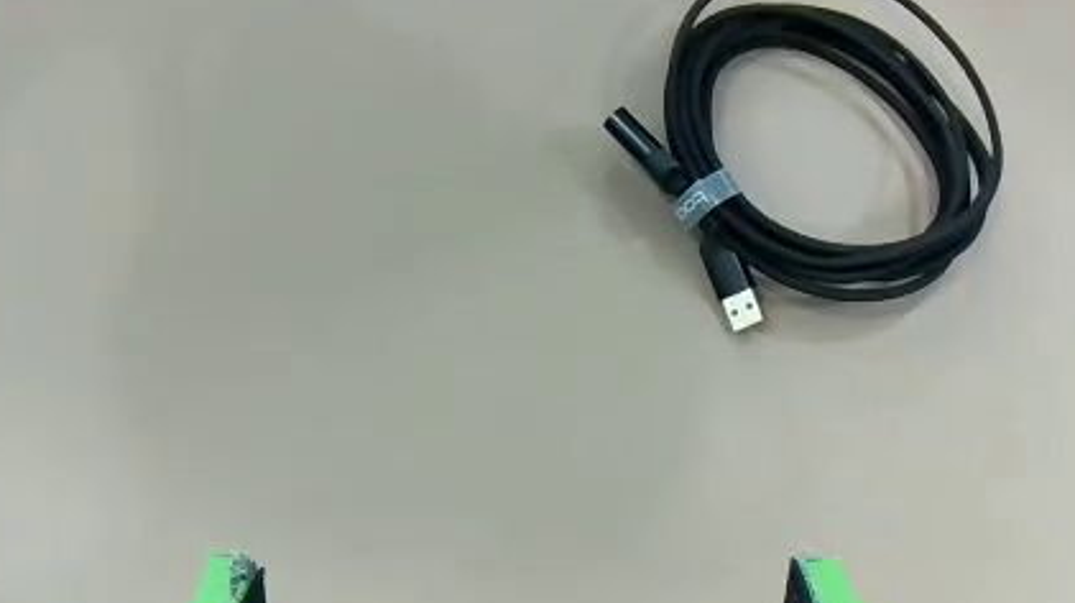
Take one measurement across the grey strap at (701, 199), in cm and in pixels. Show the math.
Real size ~ 2.4 cm
Endpoints: (677, 218), (731, 176)
Apparent size = sqrt((731 - 677)**2 + (218 - 176)**2) = 68 px
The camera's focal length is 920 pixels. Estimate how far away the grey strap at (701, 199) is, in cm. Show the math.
Distance from the camera = focal length * real size / apparent size = 920 * 2.4 / 68 = 32.5 cm
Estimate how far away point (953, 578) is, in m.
0.289
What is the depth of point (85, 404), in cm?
29.9
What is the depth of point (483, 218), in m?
0.325
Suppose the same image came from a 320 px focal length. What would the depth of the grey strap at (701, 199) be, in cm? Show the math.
Distance from the camera = focal length * real size / apparent size = 320 * 2.4 / 68 = 11.3 cm
